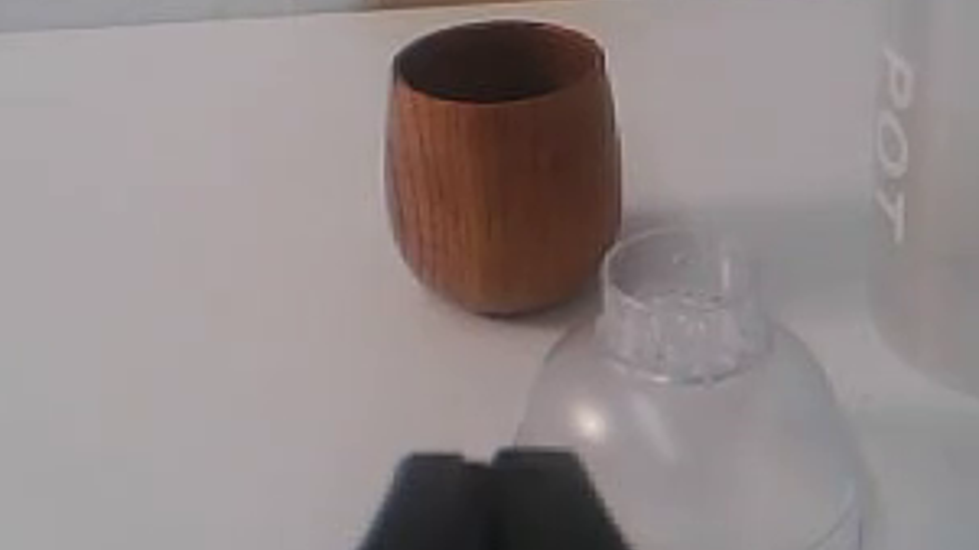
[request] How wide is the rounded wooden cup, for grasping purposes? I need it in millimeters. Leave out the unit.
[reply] 73
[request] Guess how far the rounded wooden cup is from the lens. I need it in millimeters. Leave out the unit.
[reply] 472
